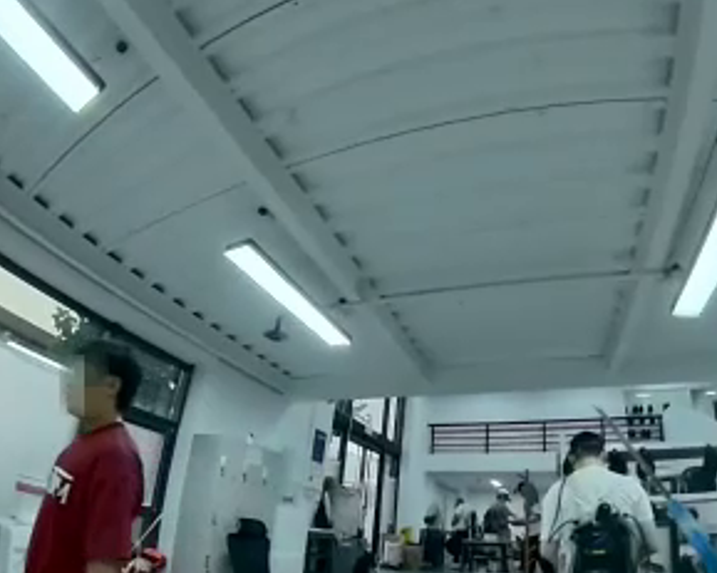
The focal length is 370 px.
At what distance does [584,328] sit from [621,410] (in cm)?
216.1

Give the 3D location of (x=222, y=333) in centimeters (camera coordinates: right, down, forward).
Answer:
(-135.0, 42.6, 368.6)

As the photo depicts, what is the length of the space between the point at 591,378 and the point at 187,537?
12.751 ft

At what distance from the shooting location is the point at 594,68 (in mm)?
1250

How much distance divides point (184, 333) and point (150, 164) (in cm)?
170.1

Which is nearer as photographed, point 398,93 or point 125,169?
point 398,93

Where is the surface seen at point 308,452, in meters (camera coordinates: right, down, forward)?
(-0.675, 2.027, 4.377)

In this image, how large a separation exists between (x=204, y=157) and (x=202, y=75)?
1.767 ft

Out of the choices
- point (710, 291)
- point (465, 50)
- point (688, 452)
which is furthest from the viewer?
point (688, 452)

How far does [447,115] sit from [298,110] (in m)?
0.651

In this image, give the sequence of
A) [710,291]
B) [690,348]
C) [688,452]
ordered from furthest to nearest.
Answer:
[690,348] → [688,452] → [710,291]

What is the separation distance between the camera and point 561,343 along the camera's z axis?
297.9 cm

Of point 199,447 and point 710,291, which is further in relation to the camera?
point 199,447

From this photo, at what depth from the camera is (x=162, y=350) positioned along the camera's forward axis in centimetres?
346.4

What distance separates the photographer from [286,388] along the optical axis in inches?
167.27

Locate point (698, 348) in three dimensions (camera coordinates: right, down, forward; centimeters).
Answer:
(312.1, 41.4, 257.6)

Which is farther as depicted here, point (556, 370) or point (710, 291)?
point (556, 370)

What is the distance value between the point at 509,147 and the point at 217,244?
1912 mm

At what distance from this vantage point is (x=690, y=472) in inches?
73.48

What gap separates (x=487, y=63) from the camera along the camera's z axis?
1.373m

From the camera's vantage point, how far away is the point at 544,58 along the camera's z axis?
1288 millimetres

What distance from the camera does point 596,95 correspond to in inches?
52.42

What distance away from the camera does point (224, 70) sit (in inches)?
62.58
